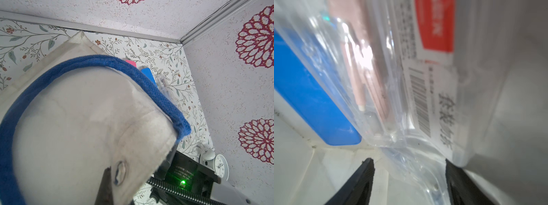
Prompt: Roughly how far is the spot at <142, 32> from the spot at <218, 155> in the actual scene?
Options: 11.8 inches | 23.7 inches
Response: 23.7 inches

Prompt: what depth is the spot at <142, 32> at
Options: 22.4 inches | 15.0 inches
Response: 22.4 inches

Prompt: From where the camera is, is the spot at <61, 5> the more distant one compared to the spot at <211, 153>?
Options: No | Yes
Response: No

